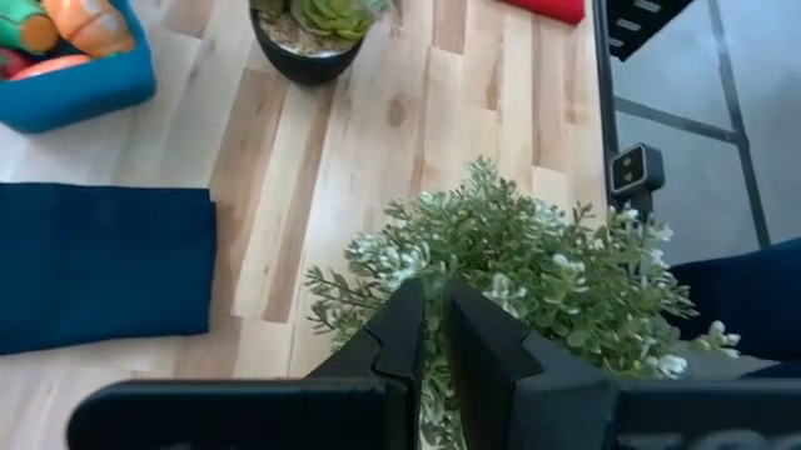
1. How far is the spiky potted plant @ column 309, row 30 laterally from where the fingertips are? Tell me briefly.
Something like 3.6 inches to the left.
2. State the lateral offset of the blue tupperware with respect to the gripper tips. Answer in a sentence.
It's 10.2 inches to the left.
3. Along the direction of approach, how far does the blue tupperware lie ahead of the tips? Answer in a sentence.
The blue tupperware is 8.4 inches ahead.
4. What is the depth gap between the gripper fingertips and the spiky potted plant @ column 309, row 30, along the approach direction only? Tell me briefly.
Roughly 11.1 inches.
5. For the tool to point directly at the blue tupperware, does it move up or down in the camera picture? Answer in a sentence.
Camera frame says up.
